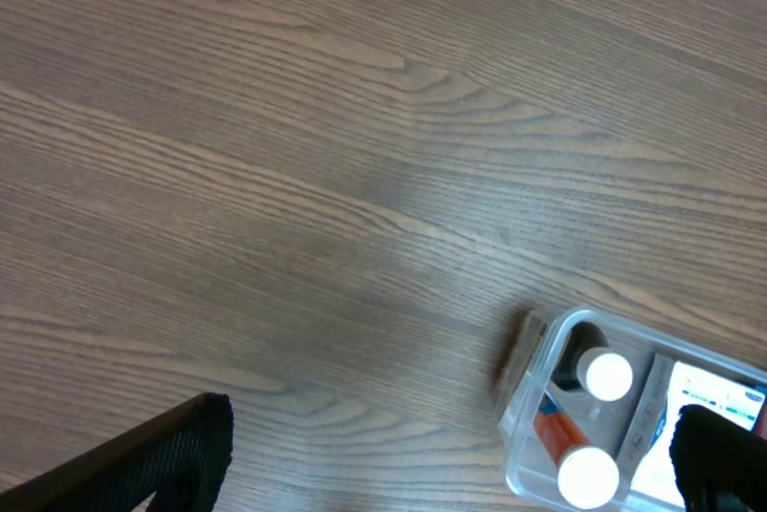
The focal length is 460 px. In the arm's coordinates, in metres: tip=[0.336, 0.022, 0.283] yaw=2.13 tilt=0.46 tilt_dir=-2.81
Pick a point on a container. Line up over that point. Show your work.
Container: at (601, 418)
Spot straight below the gripper: (409, 295)
Offset right in the image ≈ 0.168 m
Offset up in the image ≈ -0.106 m
Image right, in the arm's axes = (cos(yaw), sin(yaw)) = (cos(2.13), sin(2.13)) = (-0.531, 0.848)
Image up, in the arm's axes = (-sin(yaw), cos(yaw)) = (-0.848, -0.531)
Move = offset right * image right + offset up * image up = 0.168 * (-0.531, 0.848) + (-0.106) * (-0.848, -0.531) = (0.001, 0.199) m
Target = tip + move = (0.336, 0.022) + (0.001, 0.199) = (0.337, 0.221) m
Length of the move = sqrt(0.001^2 + 0.199^2) = 0.199 m
Lined up to begin with (within 0.02 m)? 0.199 >= 0.02, so no
